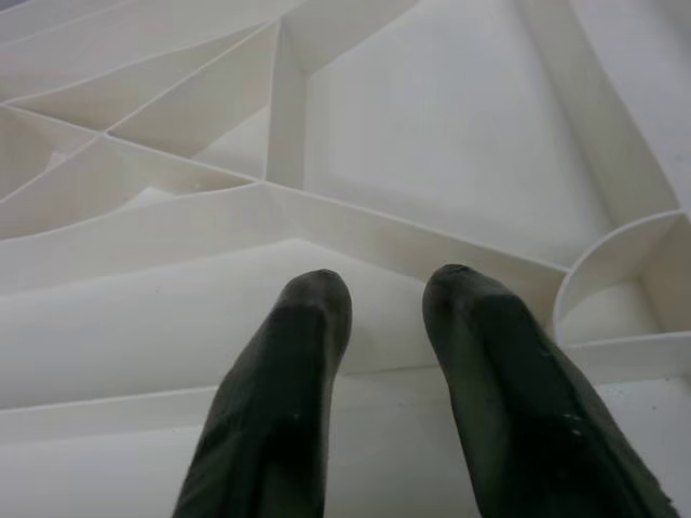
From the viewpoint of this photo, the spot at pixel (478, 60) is 172 mm away.
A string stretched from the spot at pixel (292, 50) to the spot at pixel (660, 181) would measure 147 mm.
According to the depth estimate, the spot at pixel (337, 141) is 168 mm from the camera.
